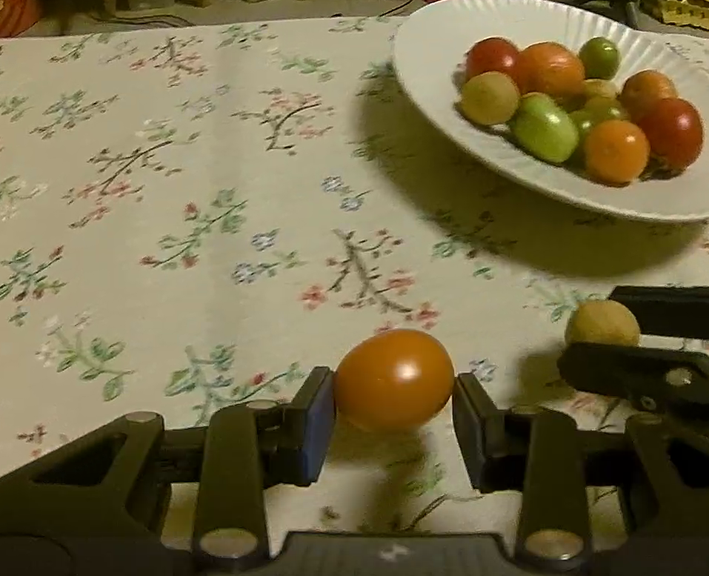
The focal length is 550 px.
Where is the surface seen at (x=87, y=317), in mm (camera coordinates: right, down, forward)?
(-109, 13, 207)

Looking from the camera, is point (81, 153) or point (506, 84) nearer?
point (506, 84)

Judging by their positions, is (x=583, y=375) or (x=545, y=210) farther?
(x=545, y=210)

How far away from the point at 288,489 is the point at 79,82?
28.6 cm

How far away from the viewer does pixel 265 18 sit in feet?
3.431

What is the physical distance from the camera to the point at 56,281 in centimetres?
21.6

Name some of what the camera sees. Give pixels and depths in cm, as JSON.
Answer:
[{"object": "yellow-brown fruit", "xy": [603, 324], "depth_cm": 15.8}, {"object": "flowered tablecloth", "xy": [151, 209], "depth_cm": 24.3}, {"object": "orange tomato", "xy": [393, 379], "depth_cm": 14.5}]

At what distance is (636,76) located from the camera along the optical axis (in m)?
0.266

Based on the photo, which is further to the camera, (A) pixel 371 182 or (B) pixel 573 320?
(A) pixel 371 182

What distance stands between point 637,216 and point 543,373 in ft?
0.240

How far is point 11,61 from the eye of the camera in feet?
1.021

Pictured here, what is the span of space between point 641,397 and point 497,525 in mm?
67

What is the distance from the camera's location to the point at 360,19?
36.0 centimetres

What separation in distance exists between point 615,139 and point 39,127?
1.040 ft

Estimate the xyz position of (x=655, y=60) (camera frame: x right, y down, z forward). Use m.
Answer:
(0.197, -0.149, 0.302)

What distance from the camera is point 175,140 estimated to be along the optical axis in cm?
27.2

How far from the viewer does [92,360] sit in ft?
0.641

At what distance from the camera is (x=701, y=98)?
0.278m
